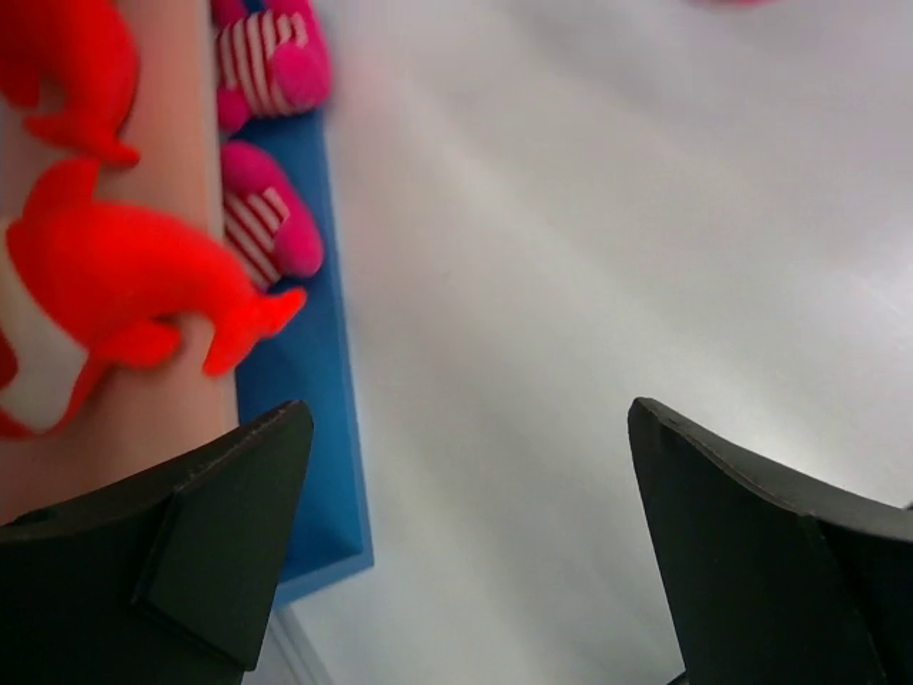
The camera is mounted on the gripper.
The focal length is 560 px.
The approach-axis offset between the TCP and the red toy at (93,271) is 12 centimeters.
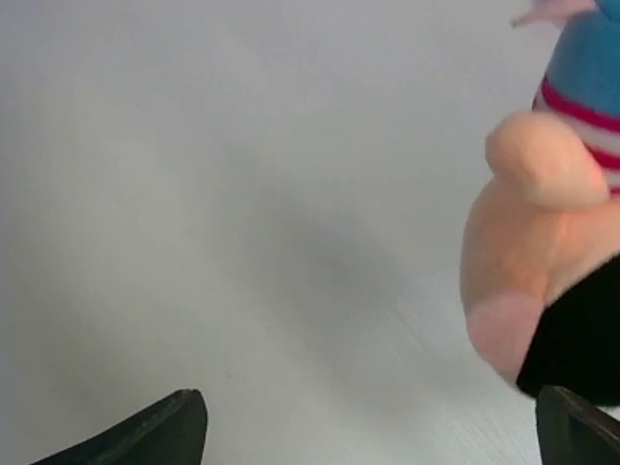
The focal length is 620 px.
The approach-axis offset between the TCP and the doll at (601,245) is 6 centimeters.
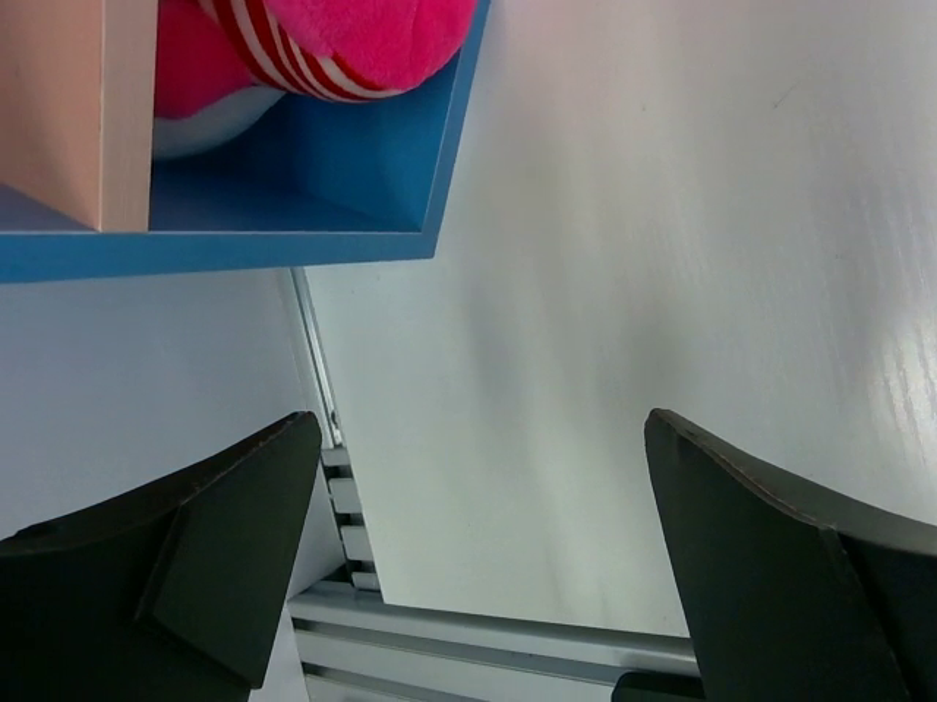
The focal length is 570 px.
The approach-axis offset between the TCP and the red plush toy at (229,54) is 11 centimeters.
